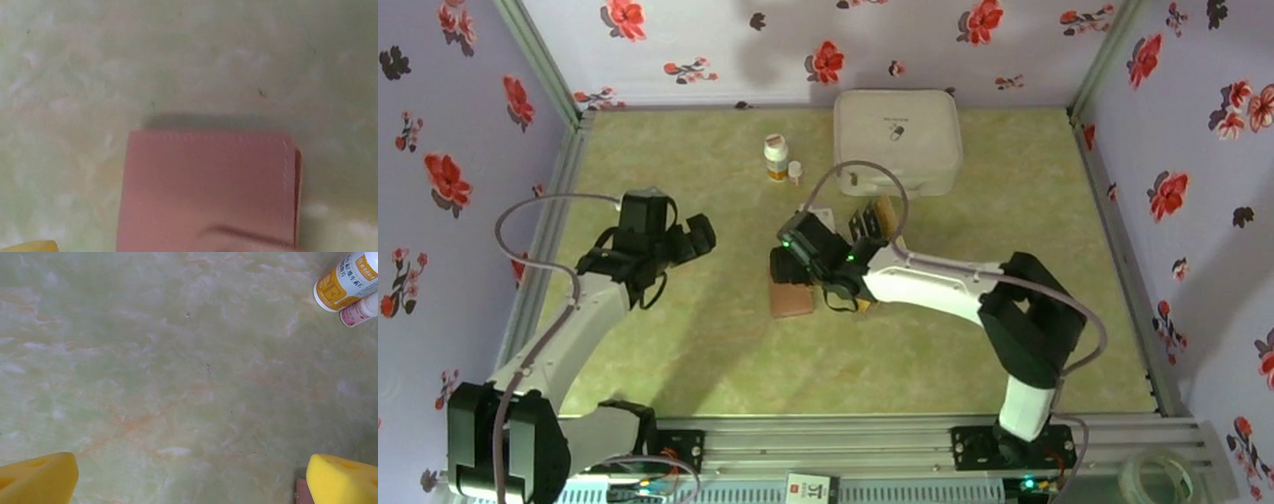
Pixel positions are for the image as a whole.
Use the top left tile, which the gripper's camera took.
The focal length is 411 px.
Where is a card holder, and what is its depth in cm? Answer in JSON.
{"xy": [206, 247], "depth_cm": 16.0}
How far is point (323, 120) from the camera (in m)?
0.177
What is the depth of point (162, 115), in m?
0.198
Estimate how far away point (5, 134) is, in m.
0.220
